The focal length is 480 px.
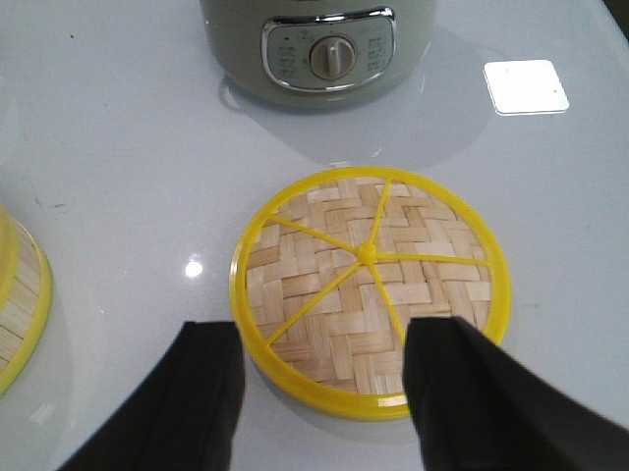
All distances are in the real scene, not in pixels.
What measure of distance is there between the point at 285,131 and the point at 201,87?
121 millimetres

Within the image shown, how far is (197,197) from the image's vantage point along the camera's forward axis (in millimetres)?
465

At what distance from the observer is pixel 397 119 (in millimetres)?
513

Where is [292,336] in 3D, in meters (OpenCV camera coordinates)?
(-0.014, 0.082, 0.356)

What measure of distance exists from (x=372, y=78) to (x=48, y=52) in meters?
0.406

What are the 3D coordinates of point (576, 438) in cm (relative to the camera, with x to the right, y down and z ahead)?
(3.7, 3.0, 6.7)

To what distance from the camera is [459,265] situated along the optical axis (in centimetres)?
38.0

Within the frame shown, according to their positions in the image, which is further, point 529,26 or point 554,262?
point 529,26

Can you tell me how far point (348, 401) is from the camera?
335 millimetres

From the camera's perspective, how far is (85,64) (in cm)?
58.1

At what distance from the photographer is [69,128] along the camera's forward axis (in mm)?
523

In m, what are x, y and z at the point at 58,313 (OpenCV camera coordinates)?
(-0.209, 0.074, 0.403)

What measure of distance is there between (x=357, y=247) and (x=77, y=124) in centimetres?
34.7

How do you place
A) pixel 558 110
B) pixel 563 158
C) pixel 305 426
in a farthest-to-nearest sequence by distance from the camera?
pixel 558 110 > pixel 563 158 > pixel 305 426

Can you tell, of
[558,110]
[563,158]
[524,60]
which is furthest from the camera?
[524,60]

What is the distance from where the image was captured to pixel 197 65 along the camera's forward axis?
57.3 centimetres

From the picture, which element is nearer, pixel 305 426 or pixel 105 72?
pixel 305 426

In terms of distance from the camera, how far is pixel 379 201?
41.6 cm

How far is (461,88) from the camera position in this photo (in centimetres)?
53.5

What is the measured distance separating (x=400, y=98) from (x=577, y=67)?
0.205 meters

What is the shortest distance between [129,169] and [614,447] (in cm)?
48.5

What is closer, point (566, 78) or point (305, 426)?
point (305, 426)

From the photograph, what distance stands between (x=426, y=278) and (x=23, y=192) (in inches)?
15.33
